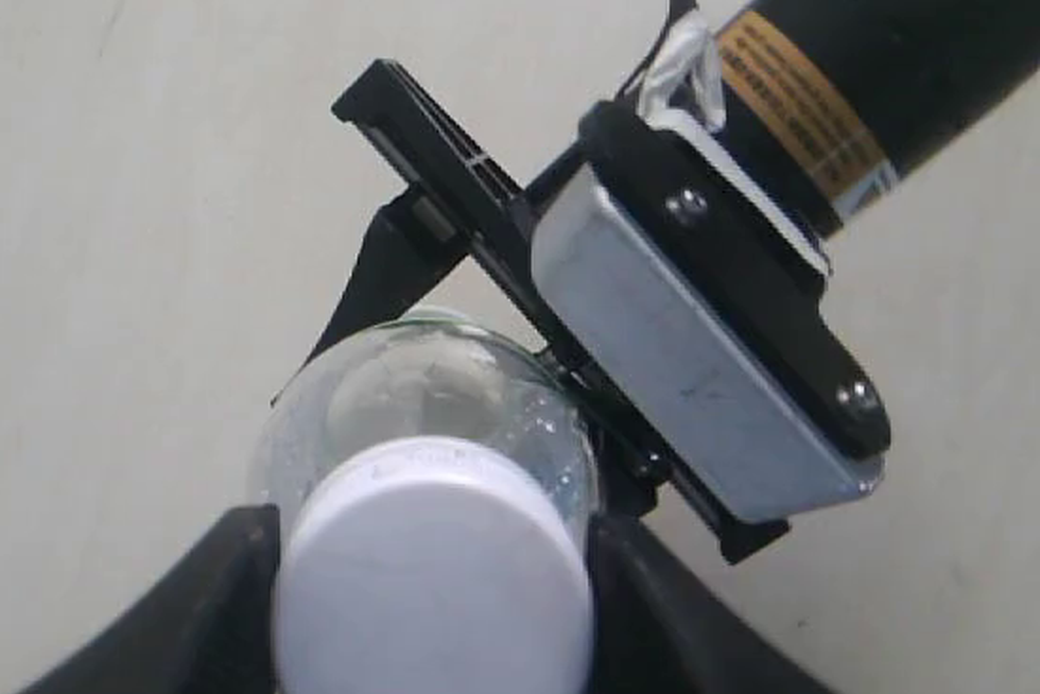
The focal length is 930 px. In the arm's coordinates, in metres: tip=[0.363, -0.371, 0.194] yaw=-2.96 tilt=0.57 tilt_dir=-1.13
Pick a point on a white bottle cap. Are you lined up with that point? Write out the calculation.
White bottle cap: at (437, 611)
Where the gripper would land: (536, 539)
Gap right in the image ≈ 0.003 m
Gap up in the image ≈ -0.002 m
Image right, in the arm's axes = (cos(yaw), sin(yaw)) = (cos(-2.96), sin(-2.96)) = (-0.984, -0.181)
Image up, in the arm's axes = (-sin(yaw), cos(yaw)) = (0.181, -0.984)
Move = gap right × image right + gap up × image up = 0.003 × (-0.984, -0.181) + (-0.002) × (0.181, -0.984) = (-0.003, 0.001) m
Target = tip + move = (0.363, -0.371) + (-0.003, 0.001) = (0.360, -0.370) m
Distance to move = √((-0.003)² + 0.001²) = 0.003 m
Lined up (within 0.02 m)? 0.003 < 0.02, so yes
